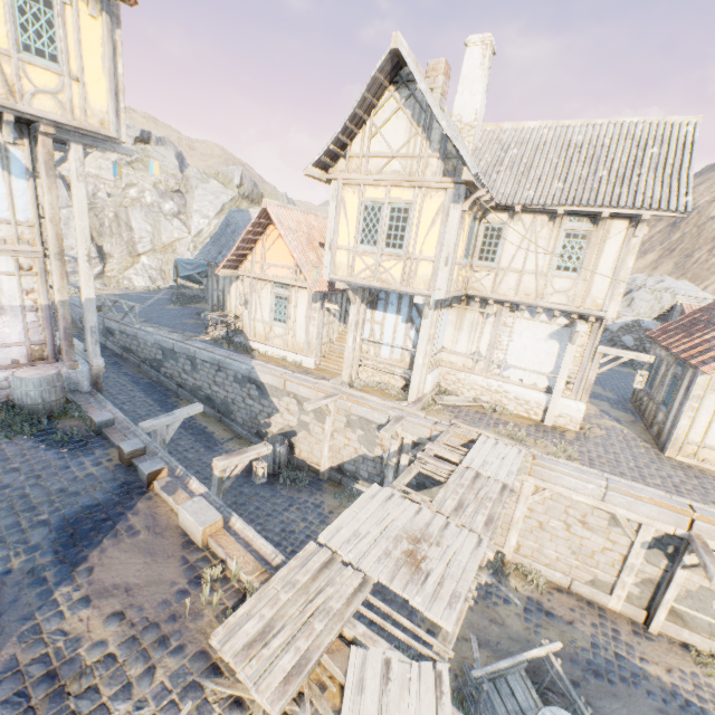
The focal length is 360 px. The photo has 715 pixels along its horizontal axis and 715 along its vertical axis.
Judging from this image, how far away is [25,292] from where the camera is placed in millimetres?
9086

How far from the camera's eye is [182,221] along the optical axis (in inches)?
1535

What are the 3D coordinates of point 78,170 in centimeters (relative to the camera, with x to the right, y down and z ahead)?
(-710, -477, 911)

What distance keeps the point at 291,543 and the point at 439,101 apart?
43.0 ft

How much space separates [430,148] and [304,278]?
22.3 feet

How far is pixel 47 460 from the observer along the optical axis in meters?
7.50

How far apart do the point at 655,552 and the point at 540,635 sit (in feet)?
11.7

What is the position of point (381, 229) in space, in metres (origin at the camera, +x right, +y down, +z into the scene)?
(0.71, -3.80, 10.61)

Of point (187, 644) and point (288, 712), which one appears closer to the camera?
point (288, 712)

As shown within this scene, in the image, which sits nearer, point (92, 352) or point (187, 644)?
point (187, 644)

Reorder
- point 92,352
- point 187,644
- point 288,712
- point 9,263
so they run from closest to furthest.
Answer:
point 288,712, point 187,644, point 9,263, point 92,352

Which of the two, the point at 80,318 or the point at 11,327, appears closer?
the point at 11,327

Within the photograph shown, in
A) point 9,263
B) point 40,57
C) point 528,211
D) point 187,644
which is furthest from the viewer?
point 528,211

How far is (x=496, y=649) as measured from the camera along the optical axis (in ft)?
26.9

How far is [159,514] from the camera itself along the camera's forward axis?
6.49m

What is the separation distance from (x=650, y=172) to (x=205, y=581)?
14713mm

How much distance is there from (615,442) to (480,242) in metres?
8.03

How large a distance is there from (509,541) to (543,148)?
41.4 feet

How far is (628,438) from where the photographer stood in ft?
40.4

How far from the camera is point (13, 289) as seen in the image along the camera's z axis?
351 inches

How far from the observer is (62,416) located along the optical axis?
9203 mm

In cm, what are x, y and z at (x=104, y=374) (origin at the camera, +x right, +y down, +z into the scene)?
(-1166, 80, 1647)

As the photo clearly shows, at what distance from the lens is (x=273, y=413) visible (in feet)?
46.7
